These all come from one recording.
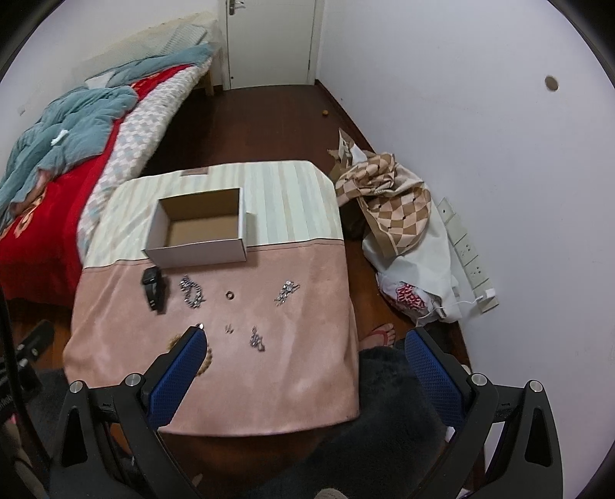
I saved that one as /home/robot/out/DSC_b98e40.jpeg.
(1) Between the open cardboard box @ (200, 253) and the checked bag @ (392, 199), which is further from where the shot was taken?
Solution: the checked bag
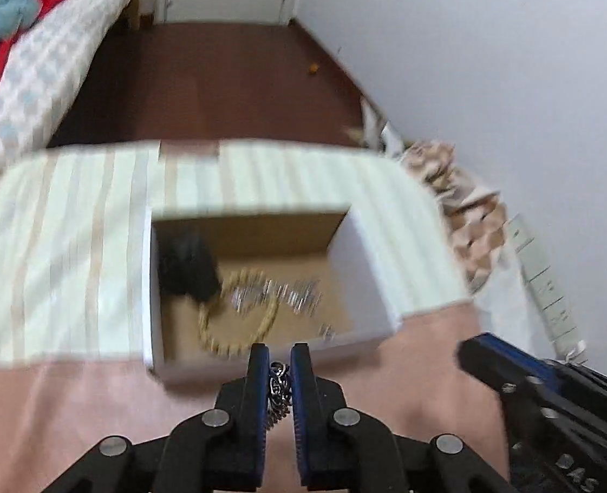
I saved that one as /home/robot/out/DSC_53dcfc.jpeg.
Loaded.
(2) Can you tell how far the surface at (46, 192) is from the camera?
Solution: roughly 296 mm
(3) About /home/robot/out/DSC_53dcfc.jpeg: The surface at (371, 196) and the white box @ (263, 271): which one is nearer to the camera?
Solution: the white box @ (263, 271)
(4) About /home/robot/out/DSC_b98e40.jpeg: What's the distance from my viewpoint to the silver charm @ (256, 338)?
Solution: roughly 351 mm
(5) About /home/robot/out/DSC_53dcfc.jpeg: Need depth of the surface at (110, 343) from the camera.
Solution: roughly 237 mm
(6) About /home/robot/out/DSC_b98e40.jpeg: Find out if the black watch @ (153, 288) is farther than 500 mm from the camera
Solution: no
